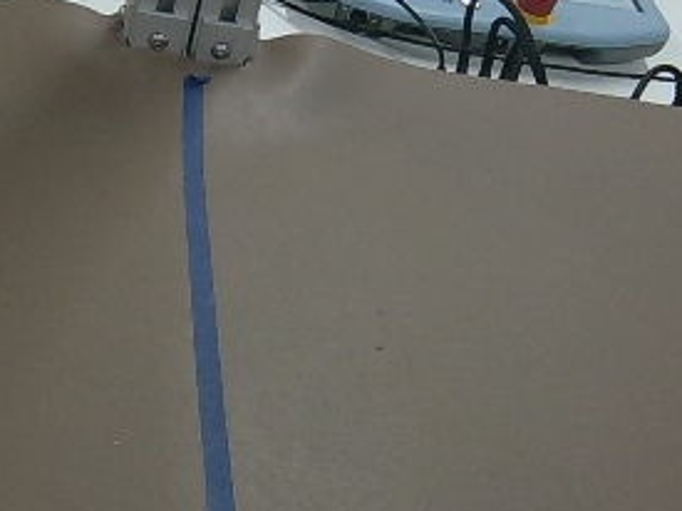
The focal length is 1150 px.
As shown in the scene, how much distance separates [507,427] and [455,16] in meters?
0.45

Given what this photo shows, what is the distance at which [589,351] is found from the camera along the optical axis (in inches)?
20.57

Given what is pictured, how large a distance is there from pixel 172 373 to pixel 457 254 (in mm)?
163

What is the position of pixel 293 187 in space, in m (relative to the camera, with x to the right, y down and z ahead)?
(-0.022, -0.032, 0.545)

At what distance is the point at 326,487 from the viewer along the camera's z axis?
427mm

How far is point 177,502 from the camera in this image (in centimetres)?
40.3

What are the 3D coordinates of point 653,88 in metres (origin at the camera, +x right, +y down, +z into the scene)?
(0.223, -0.120, 0.846)

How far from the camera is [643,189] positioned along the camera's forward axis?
0.63 m

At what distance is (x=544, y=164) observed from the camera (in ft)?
2.03

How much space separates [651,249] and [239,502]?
0.909ft

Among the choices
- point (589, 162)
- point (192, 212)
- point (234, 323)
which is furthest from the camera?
point (589, 162)

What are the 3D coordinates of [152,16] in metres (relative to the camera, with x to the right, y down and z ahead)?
(-0.094, -0.119, 0.568)

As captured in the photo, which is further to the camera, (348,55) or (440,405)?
(348,55)

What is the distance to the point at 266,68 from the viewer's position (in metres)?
0.61

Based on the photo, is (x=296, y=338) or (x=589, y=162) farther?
(x=589, y=162)

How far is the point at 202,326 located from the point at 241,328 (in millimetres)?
17

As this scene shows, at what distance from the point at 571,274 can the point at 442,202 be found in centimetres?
7.0

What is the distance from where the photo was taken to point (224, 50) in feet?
1.93

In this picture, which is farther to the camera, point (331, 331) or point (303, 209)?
point (303, 209)

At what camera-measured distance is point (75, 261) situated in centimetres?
47.0

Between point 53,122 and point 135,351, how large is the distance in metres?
0.14

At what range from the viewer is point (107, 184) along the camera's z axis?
0.51 meters

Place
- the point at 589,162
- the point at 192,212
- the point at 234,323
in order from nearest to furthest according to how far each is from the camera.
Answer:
the point at 234,323
the point at 192,212
the point at 589,162
